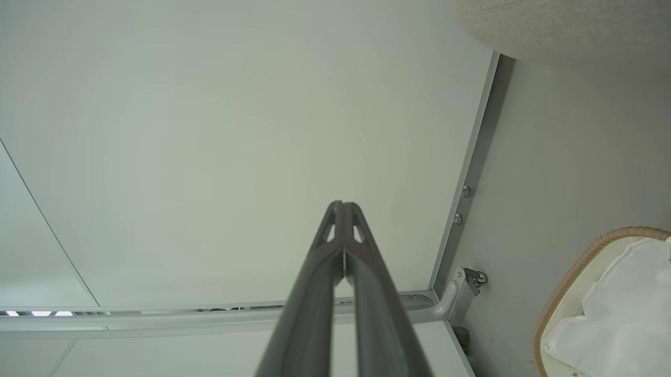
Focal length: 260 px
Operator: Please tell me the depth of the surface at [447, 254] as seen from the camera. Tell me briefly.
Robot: The camera is 37 in from the surface at [447, 254].
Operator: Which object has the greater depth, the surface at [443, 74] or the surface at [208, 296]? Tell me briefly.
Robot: It's the surface at [208, 296].
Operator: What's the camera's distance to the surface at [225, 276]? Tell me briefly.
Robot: Its depth is about 32 in.
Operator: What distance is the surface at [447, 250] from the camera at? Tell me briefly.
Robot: I'd say 37 in.
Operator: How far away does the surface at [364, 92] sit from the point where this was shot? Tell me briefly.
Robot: It's roughly 24 in from the lens.
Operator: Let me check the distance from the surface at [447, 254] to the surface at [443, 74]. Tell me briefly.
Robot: Roughly 25 in.
